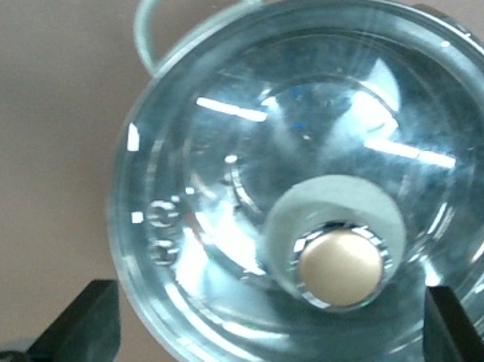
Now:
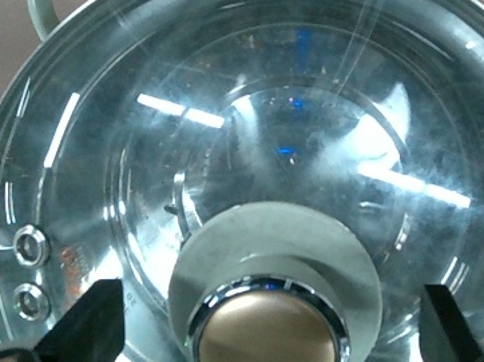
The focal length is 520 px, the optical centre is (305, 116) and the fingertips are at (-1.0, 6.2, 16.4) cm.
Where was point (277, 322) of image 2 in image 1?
[344, 248]
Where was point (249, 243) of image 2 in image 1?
[318, 202]
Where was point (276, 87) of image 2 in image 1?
[299, 84]
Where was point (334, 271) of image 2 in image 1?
[374, 217]
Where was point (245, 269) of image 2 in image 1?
[320, 218]
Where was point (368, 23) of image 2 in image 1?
[369, 37]
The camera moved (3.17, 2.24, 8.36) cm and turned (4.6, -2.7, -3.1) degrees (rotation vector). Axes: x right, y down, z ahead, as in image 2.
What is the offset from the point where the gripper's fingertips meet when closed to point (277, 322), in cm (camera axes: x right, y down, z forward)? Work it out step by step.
Match in image 1: (344, 248)
Lens distortion: small
Without the rotation = (344, 248) rotated by (-4.6, 2.7, 3.1) degrees = (361, 297)
Disparity in x = 361 - 277 = 84 px
Pixels from centre = 361 - 305 = 56 px
Depth = (focal length × move right - pixels from centre × move ahead) / disparity = (520 × 3.17 - 56 × 8.36) / 84 = (1648.4 - 468.16) / 84 = 1180.24 / 84 = 14.1 cm
Right of the camera = (x - centre x) × depth / focal length = (277 - 305) × 14.1 / 520 = -0.8 cm
Down from the camera = (y - centre y) × depth / focal length = (322 - 116) × 14.1 / 520 = 5.6 cm
From the fingertips = (right, down, depth) - fingertips = (-0.8, 5.6, 14.1) - (-1.0, 6.2, 16.4) = (0.2, -0.6, -2.3) cm
Between the fingers? yes
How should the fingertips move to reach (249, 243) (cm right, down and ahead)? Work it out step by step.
Match in image 1: (318, 202)
Lens distortion: small
Without the rotation = (318, 202) rotated by (-4.6, 2.7, 3.1) degrees = (337, 247)
Disparity in x = 337 - 249 = 88 px
Pixels from centre = 337 - 305 = 32 px
Depth = (focal length × move right - pixels from centre × move ahead) / disparity = (520 × 3.17 - 32 × 8.36) / 88 = (1648.4 - 267.52) / 88 = 1380.88 / 88 = 15.7 cm
Right of the camera = (x - centre x) × depth / focal length = (249 - 305) × 15.7 / 520 = -1.7 cm
Down from the camera = (y - centre y) × depth / focal length = (243 - 116) × 15.7 / 520 = 3.8 cm
From the fingertips = (right, down, depth) - fingertips = (-1.7, 3.8, 15.7) - (-1.0, 6.2, 16.4) = (-0.7, -2.4, -0.7) cm
Between the fingers? no
